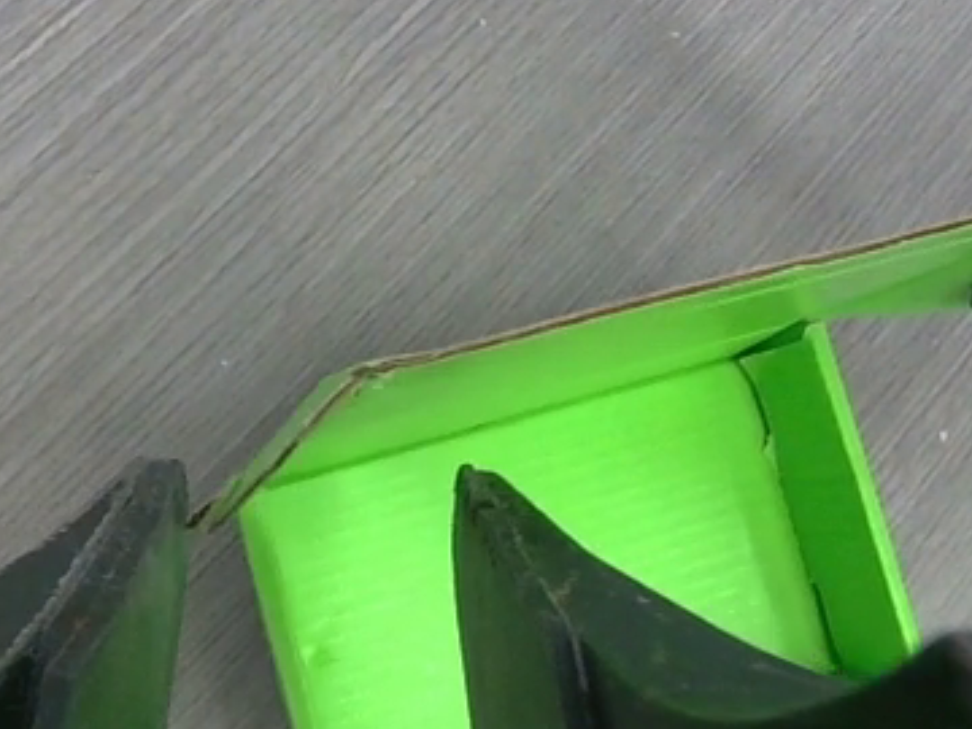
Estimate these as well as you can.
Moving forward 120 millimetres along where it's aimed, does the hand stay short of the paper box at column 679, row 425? no
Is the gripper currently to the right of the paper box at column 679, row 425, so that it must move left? no
